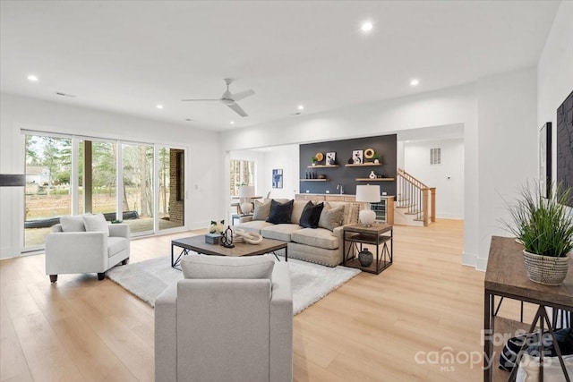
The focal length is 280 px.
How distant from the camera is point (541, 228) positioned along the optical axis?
133 cm

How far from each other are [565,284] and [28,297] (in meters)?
4.57

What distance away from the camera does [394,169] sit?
786 centimetres

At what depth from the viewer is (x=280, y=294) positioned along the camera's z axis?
1.62 metres

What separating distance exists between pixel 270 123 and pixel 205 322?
19.4 feet

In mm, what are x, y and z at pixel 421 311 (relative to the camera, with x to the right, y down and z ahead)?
(1320, 1184, 2709)

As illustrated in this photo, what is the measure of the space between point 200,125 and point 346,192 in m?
4.70

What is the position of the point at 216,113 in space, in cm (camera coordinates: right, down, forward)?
(-154, -171, 607)

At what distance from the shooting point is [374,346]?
7.04 feet

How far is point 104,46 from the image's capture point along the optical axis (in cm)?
311

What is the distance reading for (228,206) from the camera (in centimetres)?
828

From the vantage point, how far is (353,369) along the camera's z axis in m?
1.89

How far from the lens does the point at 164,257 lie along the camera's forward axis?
4.64 metres

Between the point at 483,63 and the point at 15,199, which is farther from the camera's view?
the point at 15,199

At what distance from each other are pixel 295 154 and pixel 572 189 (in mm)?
10292

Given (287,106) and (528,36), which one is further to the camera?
(287,106)

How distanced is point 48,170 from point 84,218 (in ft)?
7.62

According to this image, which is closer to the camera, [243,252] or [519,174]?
[243,252]

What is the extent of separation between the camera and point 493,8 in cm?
244

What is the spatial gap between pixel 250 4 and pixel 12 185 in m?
4.24

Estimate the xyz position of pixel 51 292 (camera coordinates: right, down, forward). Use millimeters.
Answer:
(-2698, 1172, 3176)

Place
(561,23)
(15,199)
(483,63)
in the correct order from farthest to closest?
(15,199)
(483,63)
(561,23)

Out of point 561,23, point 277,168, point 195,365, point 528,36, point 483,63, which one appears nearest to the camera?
point 195,365
